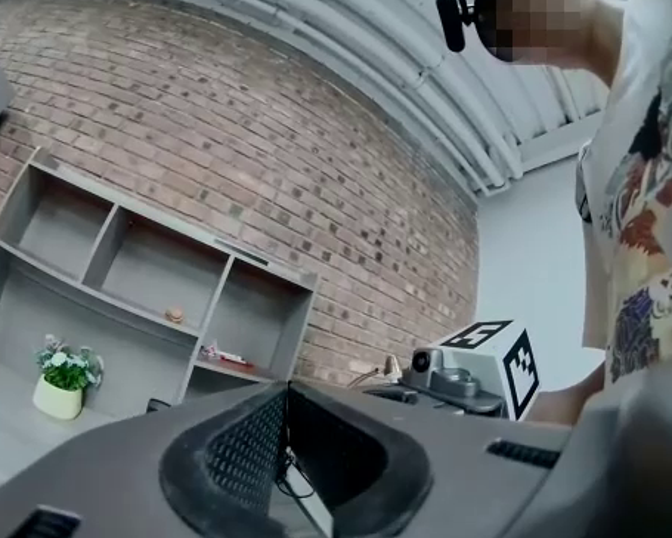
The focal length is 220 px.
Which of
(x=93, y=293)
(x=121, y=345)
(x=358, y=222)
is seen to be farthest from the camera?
(x=358, y=222)

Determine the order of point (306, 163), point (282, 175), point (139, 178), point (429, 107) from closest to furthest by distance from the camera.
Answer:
point (139, 178) → point (282, 175) → point (306, 163) → point (429, 107)

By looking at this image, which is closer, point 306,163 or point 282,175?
point 282,175

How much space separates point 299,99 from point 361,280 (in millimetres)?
867

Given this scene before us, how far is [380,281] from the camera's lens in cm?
99.0

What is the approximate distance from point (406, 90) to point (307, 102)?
0.732 meters

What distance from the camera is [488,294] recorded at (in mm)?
1557

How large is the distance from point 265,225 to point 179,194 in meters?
0.295

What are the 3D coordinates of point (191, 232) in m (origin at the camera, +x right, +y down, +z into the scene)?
(-0.336, -0.089, 0.450)

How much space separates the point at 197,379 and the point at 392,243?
96.5 cm

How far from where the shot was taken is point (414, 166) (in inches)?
52.07

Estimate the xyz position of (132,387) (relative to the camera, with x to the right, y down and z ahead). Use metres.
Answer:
(-0.536, 0.331, 0.399)

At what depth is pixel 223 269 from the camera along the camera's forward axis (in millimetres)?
499

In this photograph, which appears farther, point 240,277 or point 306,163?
point 306,163

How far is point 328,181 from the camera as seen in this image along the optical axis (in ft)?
2.954

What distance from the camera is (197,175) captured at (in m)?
0.594

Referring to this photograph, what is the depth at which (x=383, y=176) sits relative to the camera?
111.8cm

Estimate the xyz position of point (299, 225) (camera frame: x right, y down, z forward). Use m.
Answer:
(-0.130, -0.159, 0.789)

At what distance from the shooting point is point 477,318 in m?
1.538

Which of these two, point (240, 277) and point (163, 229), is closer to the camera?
point (163, 229)

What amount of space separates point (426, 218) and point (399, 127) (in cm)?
61.7

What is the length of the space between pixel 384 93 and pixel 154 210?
1504mm

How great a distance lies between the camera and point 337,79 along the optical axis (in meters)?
1.088
